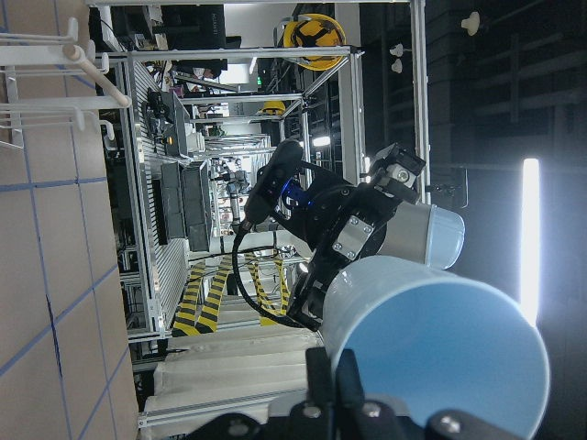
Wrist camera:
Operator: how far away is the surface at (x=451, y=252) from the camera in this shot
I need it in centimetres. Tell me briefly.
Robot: Approximately 48.9 centimetres.
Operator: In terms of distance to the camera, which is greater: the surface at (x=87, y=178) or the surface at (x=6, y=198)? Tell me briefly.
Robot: The surface at (x=87, y=178), I'd say.
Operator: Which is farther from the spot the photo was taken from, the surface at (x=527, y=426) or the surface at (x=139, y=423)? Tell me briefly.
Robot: The surface at (x=139, y=423), I'd say.
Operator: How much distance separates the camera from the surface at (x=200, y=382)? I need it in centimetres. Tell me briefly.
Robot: 202.5 centimetres or so.
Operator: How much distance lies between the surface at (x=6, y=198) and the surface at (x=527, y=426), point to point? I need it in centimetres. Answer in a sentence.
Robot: The distance is about 70.7 centimetres.
